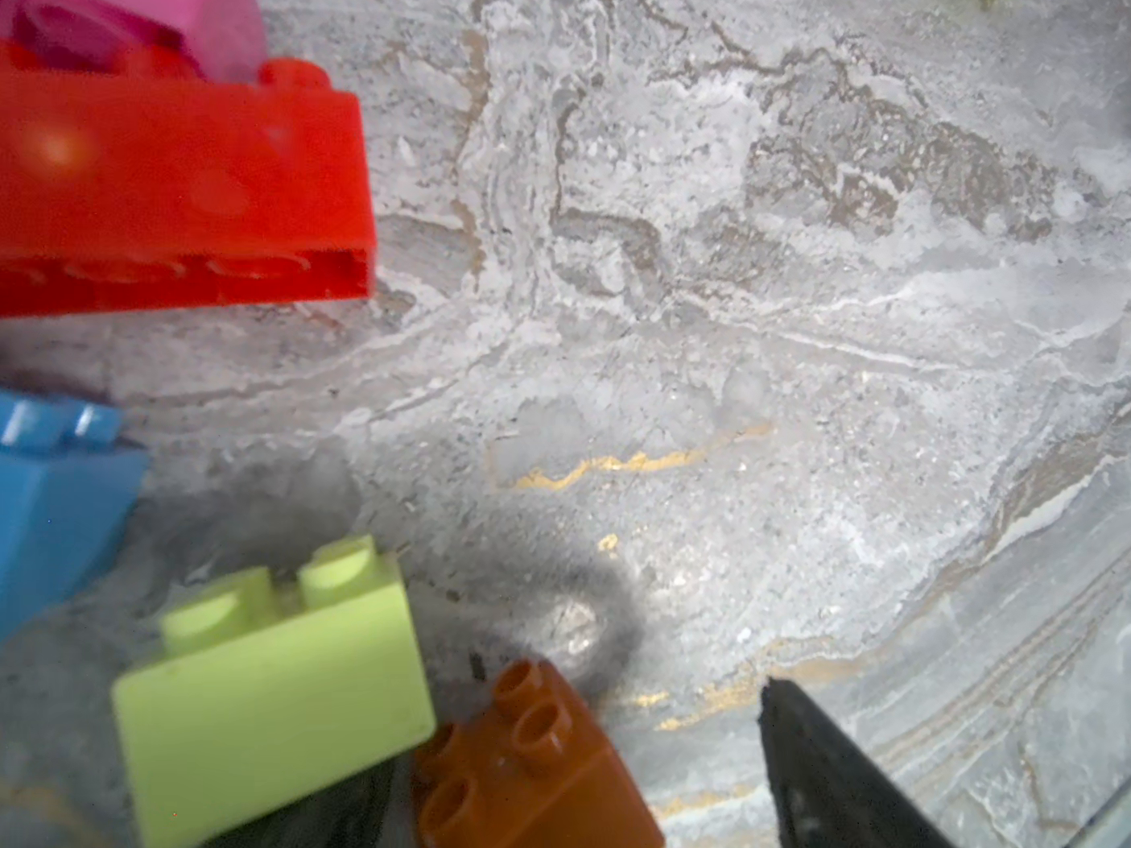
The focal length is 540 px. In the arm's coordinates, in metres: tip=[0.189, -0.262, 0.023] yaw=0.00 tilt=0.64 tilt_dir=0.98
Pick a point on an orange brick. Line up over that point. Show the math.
Orange brick: pixel (538, 831)
Where the gripper would land: (578, 713)
Error right in the picture ≈ -0.012 m
Error up in the picture ≈ -0.007 m
Picture right, in the arm's axes = (cos(yaw), sin(yaw)) = (cos(0.00), sin(0.00)) = (1.000, 0.000)
Picture up, in the arm's axes = (-sin(yaw), cos(yaw)) = (0.000, 1.000)
Move = error right · picture right + error up · picture up = -0.012 · (1.000, 0.000) + (-0.007) · (0.000, 1.000) = (-0.012, -0.007) m
Goal = tip + move = (0.189, -0.262) + (-0.012, -0.007) = (0.177, -0.269) m
Length of the move = √((-0.012)² + (-0.007)²) = 0.014 m
Already lined up (within 0.02 m)? 0.014 < 0.02, so yes
